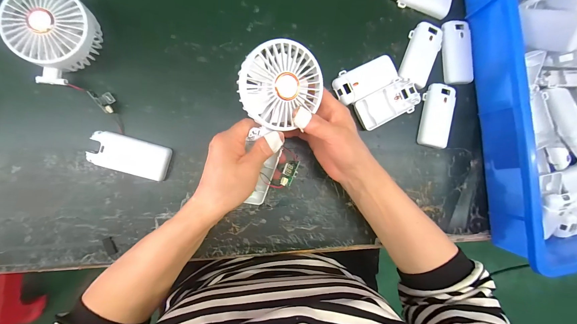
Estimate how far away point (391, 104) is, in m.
0.35
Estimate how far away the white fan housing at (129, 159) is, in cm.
31.2
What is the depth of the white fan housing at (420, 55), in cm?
36.1
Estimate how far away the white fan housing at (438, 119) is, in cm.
36.4
